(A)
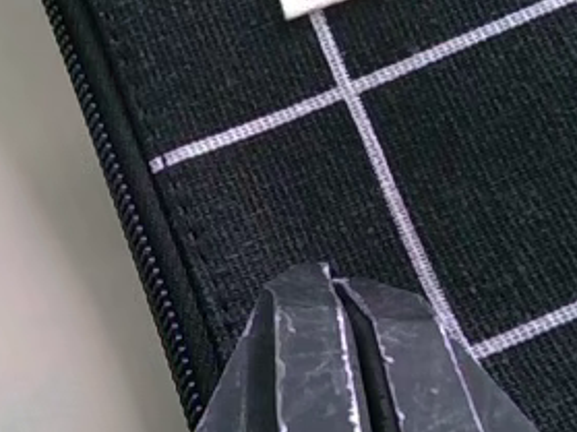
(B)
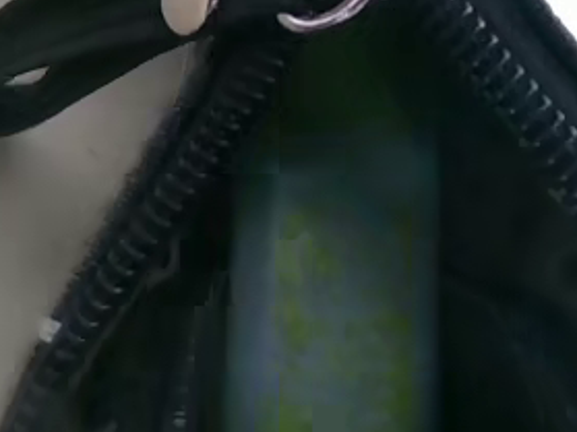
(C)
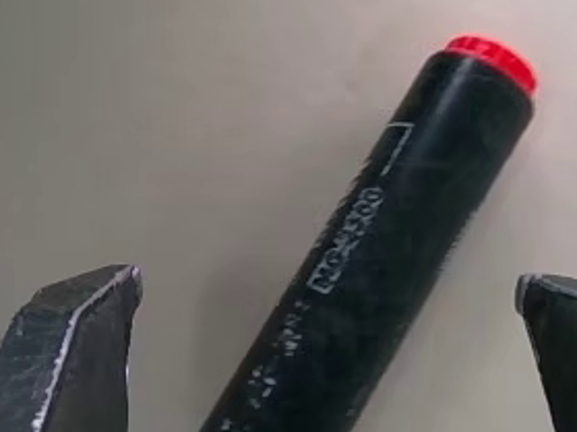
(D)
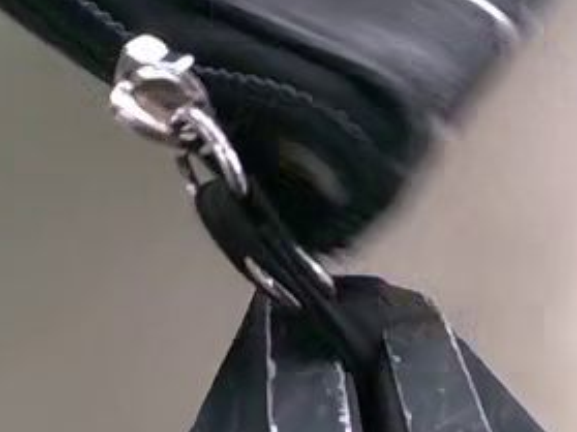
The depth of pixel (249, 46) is 8.4cm.
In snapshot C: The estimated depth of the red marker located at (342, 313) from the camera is 11.6cm.
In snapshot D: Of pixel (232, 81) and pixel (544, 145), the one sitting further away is pixel (544, 145).
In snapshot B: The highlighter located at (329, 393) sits 8.0cm from the camera.
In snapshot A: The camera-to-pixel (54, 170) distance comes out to 13.3cm.
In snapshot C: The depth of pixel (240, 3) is 14.5cm.
